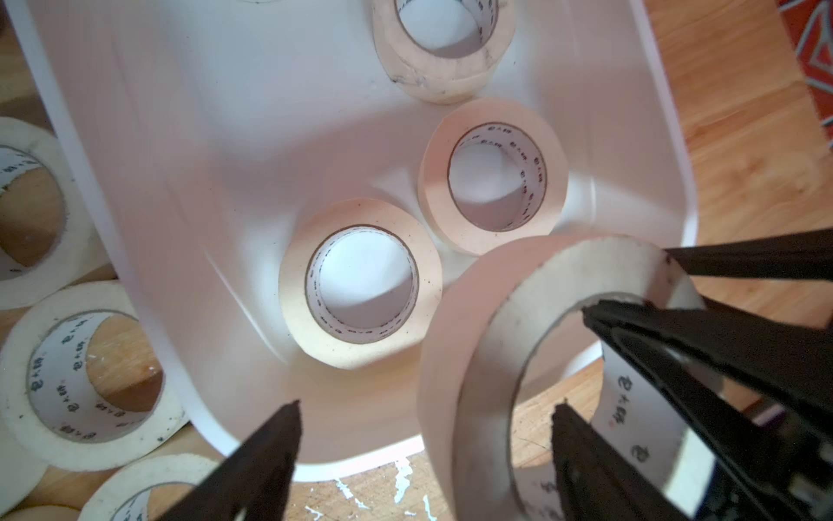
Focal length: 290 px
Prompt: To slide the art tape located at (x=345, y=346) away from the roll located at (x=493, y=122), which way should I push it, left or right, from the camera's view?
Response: left

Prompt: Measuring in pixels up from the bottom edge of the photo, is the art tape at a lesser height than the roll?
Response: yes

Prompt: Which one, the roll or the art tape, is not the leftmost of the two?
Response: the roll

